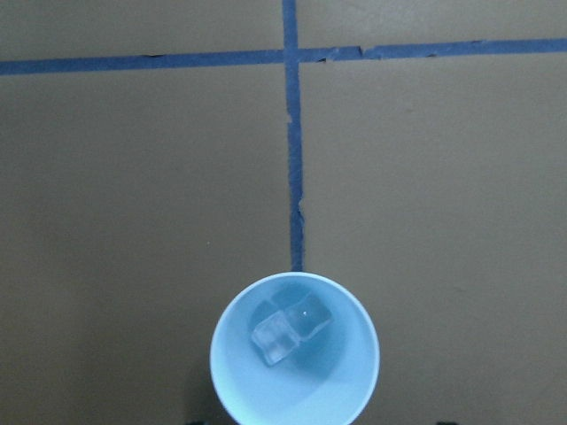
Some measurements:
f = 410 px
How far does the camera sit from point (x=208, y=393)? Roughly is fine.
I'd say 265 millimetres.
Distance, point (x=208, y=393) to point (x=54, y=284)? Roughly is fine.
Around 125 millimetres.
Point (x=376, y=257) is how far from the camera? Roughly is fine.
Somewhere near 272 millimetres.
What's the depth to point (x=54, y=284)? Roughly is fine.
271 millimetres, roughly.
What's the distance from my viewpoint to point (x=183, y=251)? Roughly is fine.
Point (x=183, y=251) sits about 273 millimetres away.
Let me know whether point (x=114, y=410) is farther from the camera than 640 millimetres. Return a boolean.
false
